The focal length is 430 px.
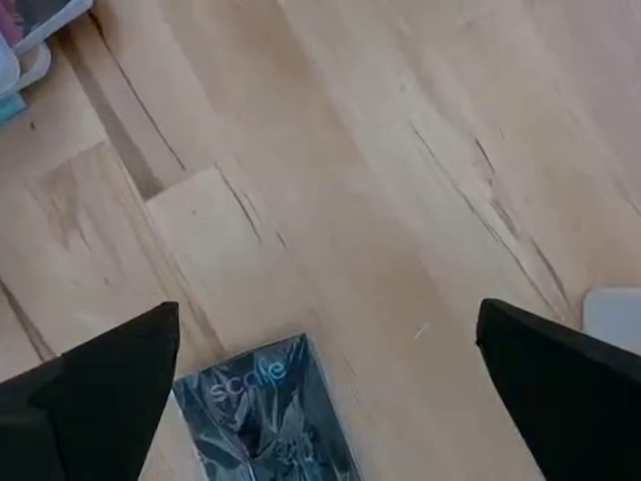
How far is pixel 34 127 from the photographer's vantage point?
0.565ft

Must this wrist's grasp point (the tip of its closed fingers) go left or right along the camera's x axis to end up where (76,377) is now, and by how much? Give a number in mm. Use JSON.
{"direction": "left", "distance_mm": 40}

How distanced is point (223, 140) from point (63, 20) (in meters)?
0.075

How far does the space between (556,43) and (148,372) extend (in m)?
0.199

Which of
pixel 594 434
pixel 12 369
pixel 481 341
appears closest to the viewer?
pixel 594 434

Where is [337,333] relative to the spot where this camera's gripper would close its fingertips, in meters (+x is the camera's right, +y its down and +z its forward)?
(0.004, 0.019, 0.069)

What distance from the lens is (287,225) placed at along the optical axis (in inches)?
7.01

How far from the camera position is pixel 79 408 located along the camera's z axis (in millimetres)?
61

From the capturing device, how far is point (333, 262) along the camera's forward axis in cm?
17.9

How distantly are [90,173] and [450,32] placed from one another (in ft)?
0.529

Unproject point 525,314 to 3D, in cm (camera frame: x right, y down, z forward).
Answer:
(4.6, 1.7, 10.0)

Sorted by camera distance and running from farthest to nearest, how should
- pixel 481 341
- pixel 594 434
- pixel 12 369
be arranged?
pixel 12 369 > pixel 481 341 > pixel 594 434

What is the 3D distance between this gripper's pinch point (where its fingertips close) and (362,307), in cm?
7.2

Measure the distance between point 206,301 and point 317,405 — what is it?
6.1 cm

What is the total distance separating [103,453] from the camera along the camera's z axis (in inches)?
2.69

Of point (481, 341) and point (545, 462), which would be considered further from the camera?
point (481, 341)

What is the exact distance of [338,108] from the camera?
0.180 meters

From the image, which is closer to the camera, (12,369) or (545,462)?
(545,462)

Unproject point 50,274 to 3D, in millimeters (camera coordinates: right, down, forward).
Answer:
(-113, 14, 171)

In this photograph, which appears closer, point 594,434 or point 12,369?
point 594,434

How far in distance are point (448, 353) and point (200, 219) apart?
116 millimetres

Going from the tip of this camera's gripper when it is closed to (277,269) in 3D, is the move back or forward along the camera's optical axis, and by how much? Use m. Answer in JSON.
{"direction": "forward", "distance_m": 0.068}

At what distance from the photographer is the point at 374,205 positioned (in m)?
0.180

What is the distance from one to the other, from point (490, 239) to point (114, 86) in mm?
169

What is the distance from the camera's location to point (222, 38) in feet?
0.582

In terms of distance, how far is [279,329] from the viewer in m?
0.177

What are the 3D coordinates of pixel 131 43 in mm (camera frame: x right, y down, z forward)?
(-79, -83, 175)
